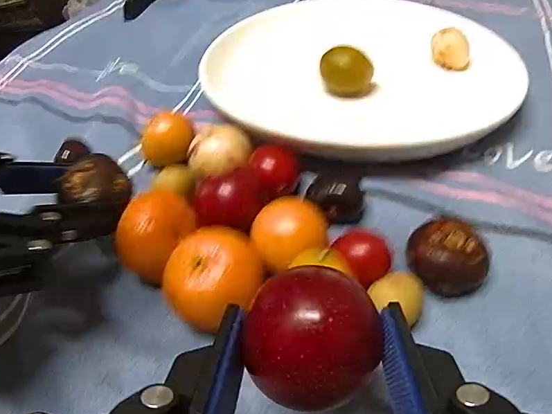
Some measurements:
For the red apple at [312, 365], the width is 3.8 centimetres.
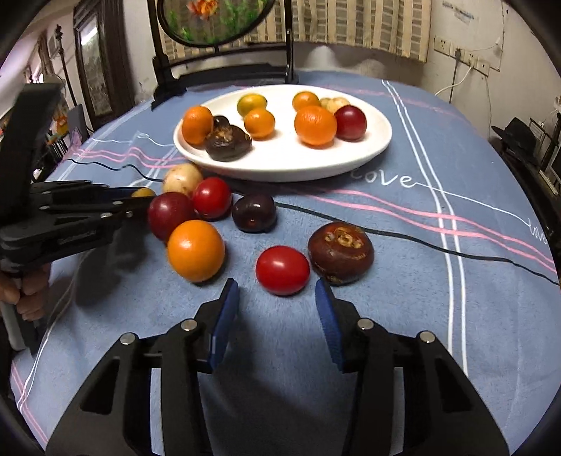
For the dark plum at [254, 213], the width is 3.2 centimetres.
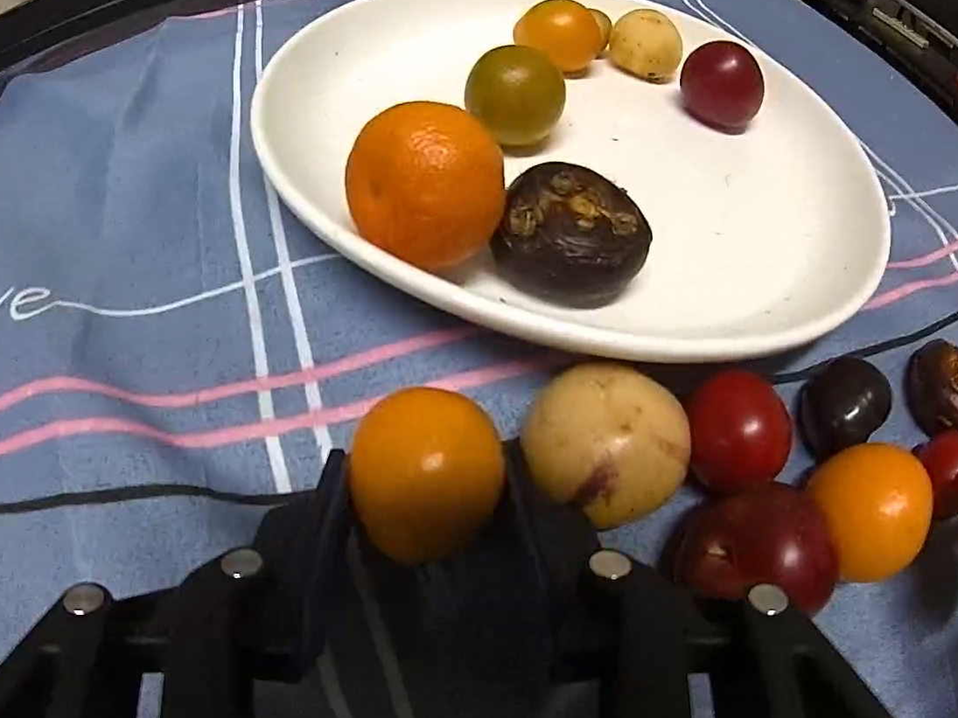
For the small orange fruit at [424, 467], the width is 3.3 centimetres.
